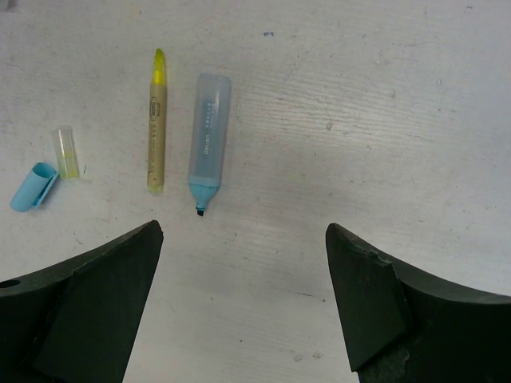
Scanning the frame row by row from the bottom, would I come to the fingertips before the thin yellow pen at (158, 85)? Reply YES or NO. YES
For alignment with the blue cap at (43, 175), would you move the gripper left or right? left
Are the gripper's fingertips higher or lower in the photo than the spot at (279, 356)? higher
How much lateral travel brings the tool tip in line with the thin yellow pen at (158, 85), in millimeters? 65 millimeters left
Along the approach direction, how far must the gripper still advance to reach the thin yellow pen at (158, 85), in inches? 4.9 inches
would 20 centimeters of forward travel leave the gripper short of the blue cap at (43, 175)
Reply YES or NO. NO
